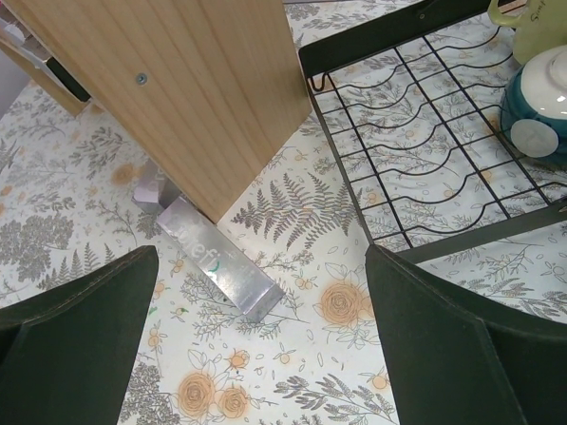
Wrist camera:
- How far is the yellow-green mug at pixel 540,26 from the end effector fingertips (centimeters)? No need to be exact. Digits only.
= 40
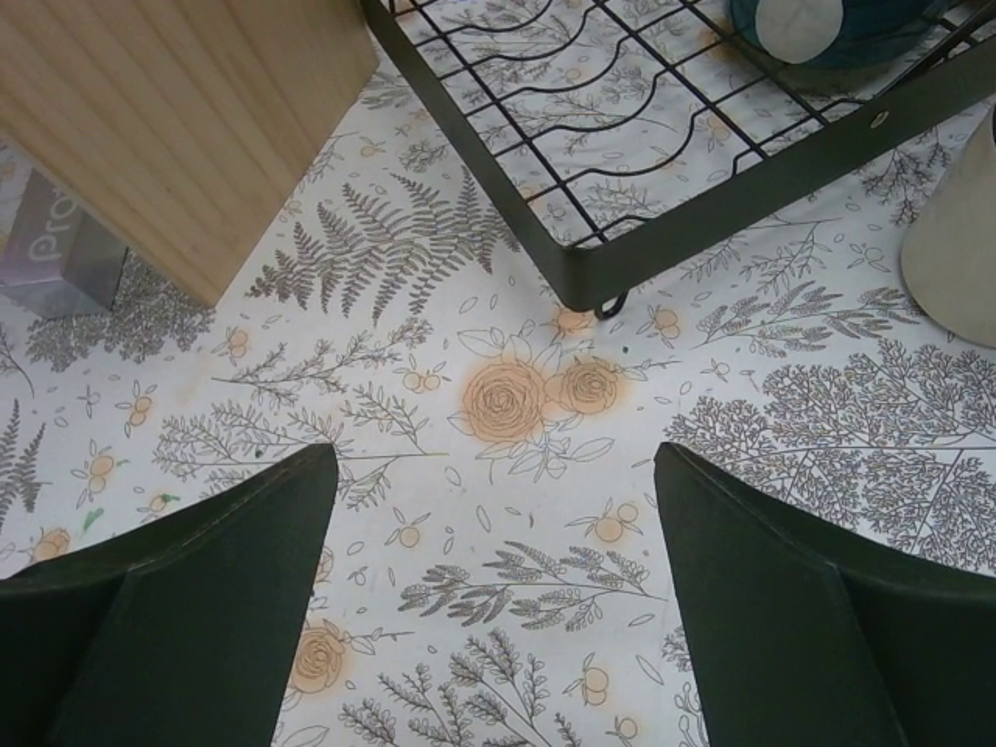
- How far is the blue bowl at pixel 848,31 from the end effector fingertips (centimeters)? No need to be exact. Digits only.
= 29
